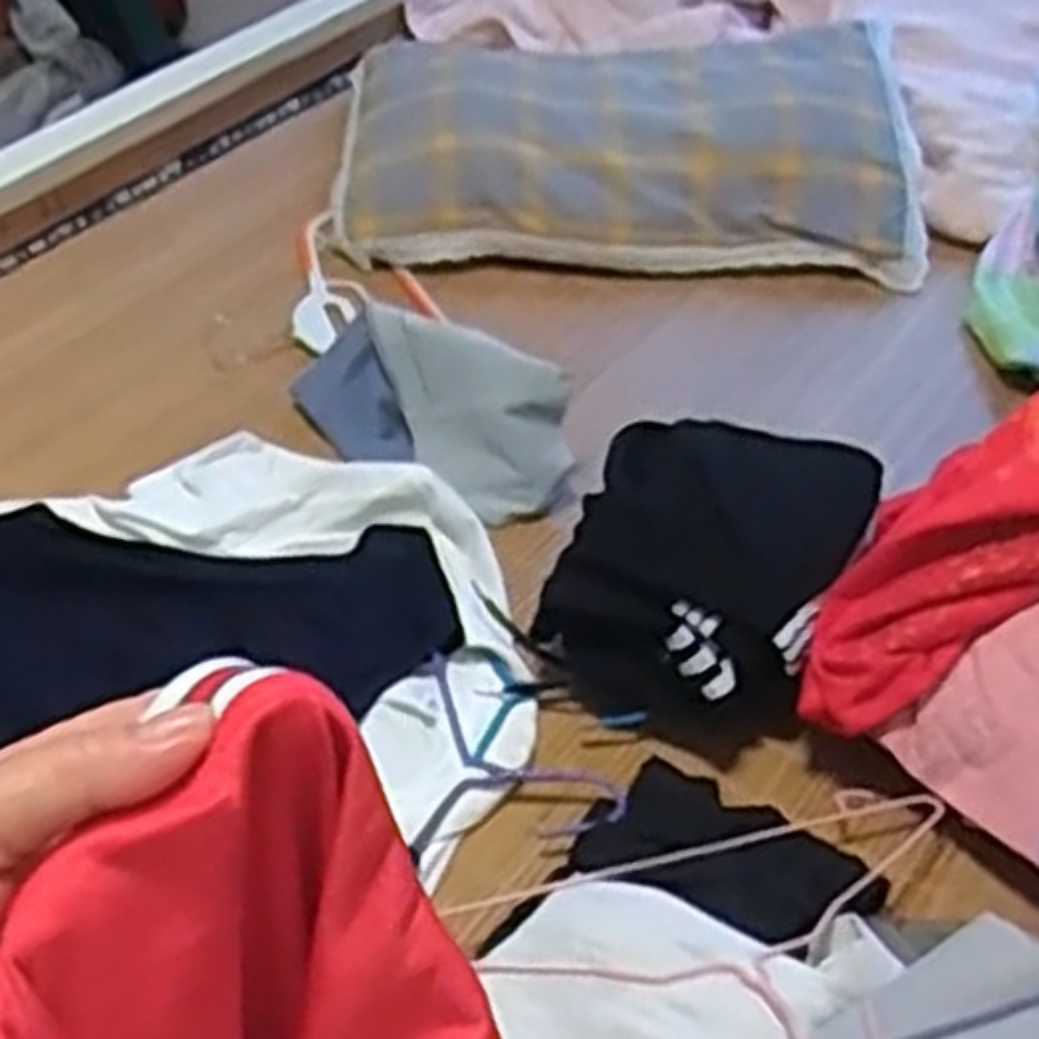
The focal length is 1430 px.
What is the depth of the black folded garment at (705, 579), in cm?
93.7
